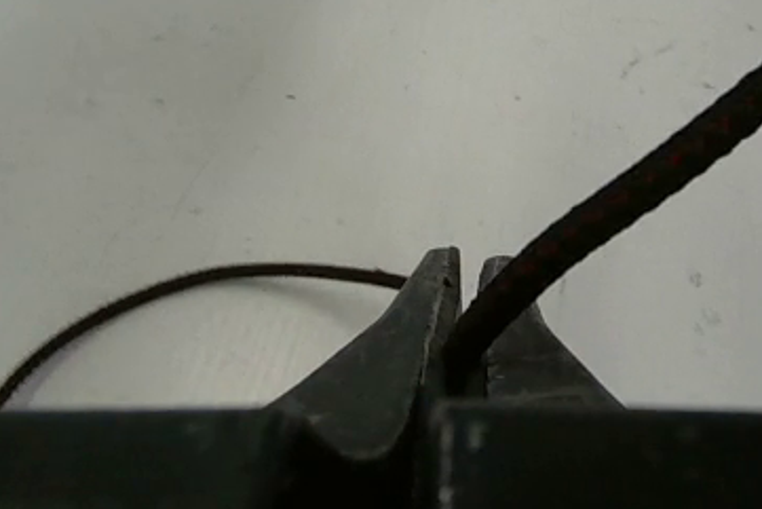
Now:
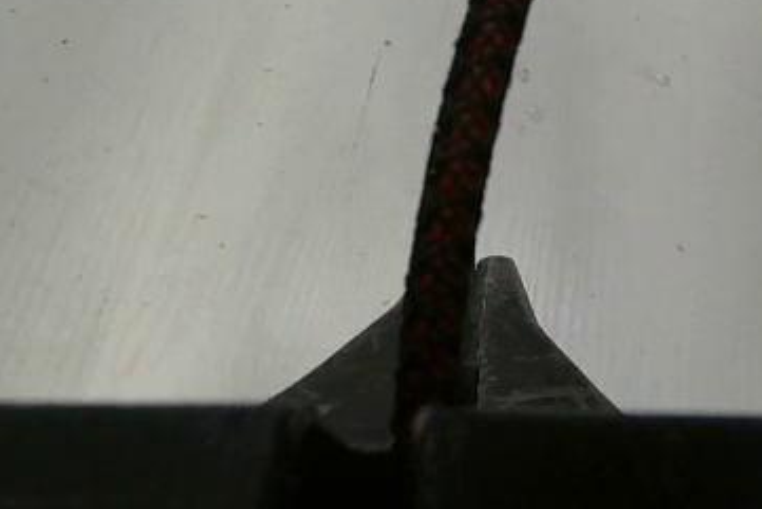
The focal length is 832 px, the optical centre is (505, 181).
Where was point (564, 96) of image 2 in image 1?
[736, 298]
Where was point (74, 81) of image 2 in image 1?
[303, 303]
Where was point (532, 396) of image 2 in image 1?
on the gripper
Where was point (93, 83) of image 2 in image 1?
[320, 305]
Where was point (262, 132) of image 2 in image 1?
hidden
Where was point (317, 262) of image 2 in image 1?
hidden
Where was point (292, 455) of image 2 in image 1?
on the gripper
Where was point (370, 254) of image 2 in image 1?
hidden
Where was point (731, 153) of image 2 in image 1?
out of view
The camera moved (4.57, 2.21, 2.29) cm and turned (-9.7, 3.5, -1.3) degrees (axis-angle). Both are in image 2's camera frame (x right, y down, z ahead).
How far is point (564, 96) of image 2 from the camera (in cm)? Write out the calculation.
In image 1: (736, 298)
Lens distortion: small
Corrected for the turn = (736, 298) rotated by (9.7, -3.5, 1.3) degrees = (679, 160)
Shift in x = 679 - 564 = 115 px
Pixels from centre = 679 - 505 = 174 px
Depth = (focal length * move right - pixels from centre * move ahead) / shift = (832 * 4.57 - 174 * 2.29) / 115 = (3802.24 - 398.46) / 115 = 3403.78 / 115 = 29.6 cm
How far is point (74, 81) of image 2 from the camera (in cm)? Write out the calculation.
In image 1: (303, 303)
Lens distortion: small
Corrected for the turn = (303, 303) rotated by (9.7, -3.5, 1.3) degrees = (249, 157)
Shift in x = 249 - 74 = 175 px
Pixels from centre = 249 - 505 = -256 px
Depth = (focal length * move right - pixels from centre * move ahead) / shift = (832 * 4.57 - (-256) * 2.29) / 175 = (3802.24 - (-586.24)) / 175 = 4388.48 / 175 = 25.1 cm
